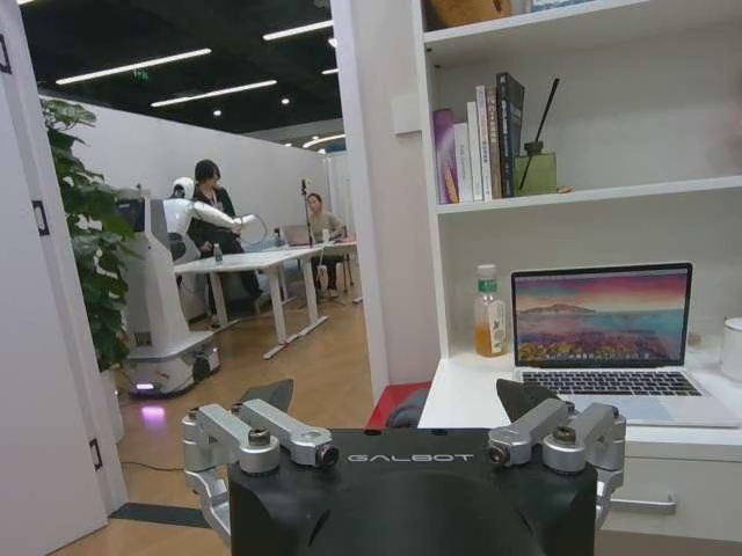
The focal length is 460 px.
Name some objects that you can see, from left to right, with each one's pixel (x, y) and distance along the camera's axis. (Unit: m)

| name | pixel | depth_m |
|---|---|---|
| green leafy plant | [99, 233] | 2.191 |
| white robot | [166, 358] | 2.837 |
| white table | [270, 262] | 3.546 |
| silver laptop | [296, 235] | 5.065 |
| red stool | [392, 396] | 1.267 |
| book | [443, 126] | 0.993 |
| book | [463, 159] | 0.995 |
| book | [472, 114] | 0.965 |
| book | [481, 108] | 0.959 |
| orange juice bottle | [489, 311] | 0.991 |
| book | [490, 90] | 0.948 |
| book | [510, 94] | 0.961 |
| green reed diffuser | [536, 172] | 1.014 |
| silver laptop | [613, 336] | 0.843 |
| white table | [688, 481] | 0.635 |

